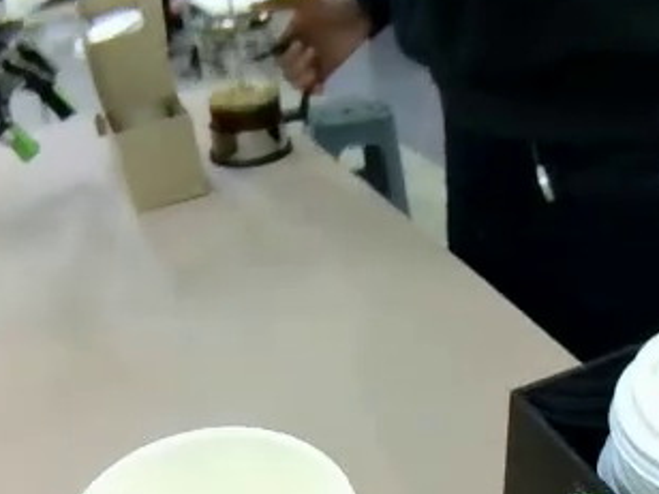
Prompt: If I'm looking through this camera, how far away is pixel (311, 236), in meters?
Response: 0.712

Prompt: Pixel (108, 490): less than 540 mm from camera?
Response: Yes

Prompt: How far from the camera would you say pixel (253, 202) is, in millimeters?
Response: 796

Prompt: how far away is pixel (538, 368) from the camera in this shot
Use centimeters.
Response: 51.0

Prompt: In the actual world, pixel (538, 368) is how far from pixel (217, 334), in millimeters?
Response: 240

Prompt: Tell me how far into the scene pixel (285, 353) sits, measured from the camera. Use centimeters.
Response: 55.6

